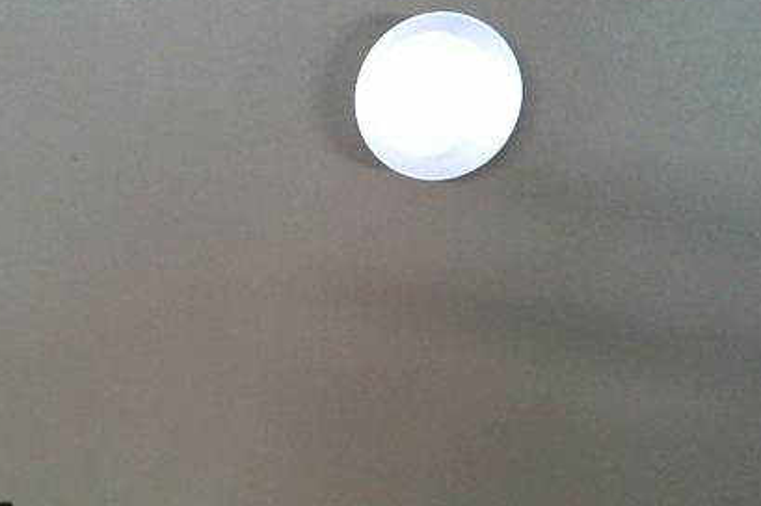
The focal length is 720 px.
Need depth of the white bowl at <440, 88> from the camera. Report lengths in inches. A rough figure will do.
22 inches
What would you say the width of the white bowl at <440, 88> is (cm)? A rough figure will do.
12 centimeters
